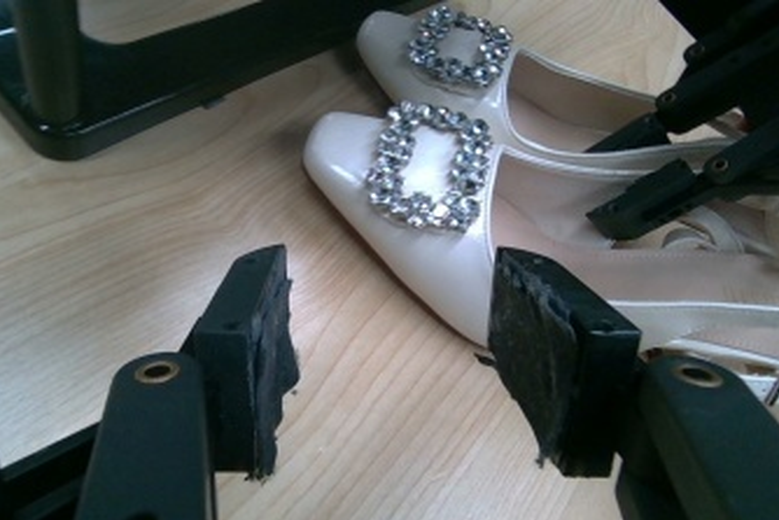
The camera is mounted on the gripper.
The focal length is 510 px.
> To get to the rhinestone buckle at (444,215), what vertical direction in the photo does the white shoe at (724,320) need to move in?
up
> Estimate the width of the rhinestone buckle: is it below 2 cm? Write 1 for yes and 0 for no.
0
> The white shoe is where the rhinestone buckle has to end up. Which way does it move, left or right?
right
